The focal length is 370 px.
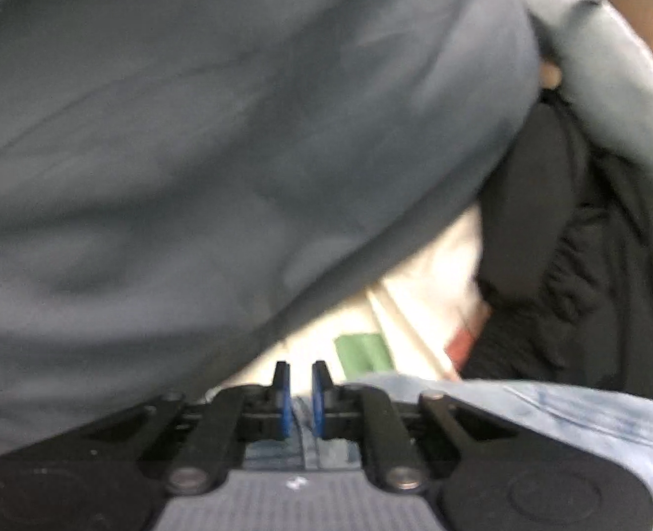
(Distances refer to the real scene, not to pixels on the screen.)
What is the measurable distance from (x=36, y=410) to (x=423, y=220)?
207 mm

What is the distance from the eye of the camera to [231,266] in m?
0.143

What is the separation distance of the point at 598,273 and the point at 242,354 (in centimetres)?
21.4

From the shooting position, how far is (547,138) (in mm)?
186

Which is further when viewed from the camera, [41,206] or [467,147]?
[467,147]

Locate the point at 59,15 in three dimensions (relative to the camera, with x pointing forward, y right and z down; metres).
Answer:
(0.061, -0.071, -0.070)

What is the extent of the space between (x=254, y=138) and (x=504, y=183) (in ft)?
0.471

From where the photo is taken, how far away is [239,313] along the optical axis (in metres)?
0.154

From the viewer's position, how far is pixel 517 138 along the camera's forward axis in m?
0.188

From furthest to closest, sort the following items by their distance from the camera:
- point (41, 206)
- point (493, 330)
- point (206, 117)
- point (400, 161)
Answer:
point (493, 330) > point (400, 161) > point (206, 117) > point (41, 206)

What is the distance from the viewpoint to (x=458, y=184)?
0.620 ft

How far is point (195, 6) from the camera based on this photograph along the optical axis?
0.276 feet

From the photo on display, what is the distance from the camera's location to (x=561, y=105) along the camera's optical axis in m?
0.203

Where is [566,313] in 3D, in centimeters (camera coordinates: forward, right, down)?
(17.4, 13.8, 2.6)

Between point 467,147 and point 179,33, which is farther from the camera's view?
point 467,147

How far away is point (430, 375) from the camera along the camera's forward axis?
0.186 metres

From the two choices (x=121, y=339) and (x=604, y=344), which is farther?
(x=604, y=344)

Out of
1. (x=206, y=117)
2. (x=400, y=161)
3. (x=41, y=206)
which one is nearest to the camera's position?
(x=41, y=206)

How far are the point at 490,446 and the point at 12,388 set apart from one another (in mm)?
152

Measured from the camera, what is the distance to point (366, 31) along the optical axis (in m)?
0.121

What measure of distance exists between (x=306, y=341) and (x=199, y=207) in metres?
0.104

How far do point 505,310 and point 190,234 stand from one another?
16.6cm

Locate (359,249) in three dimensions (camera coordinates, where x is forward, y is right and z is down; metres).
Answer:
(0.184, 0.017, -0.008)
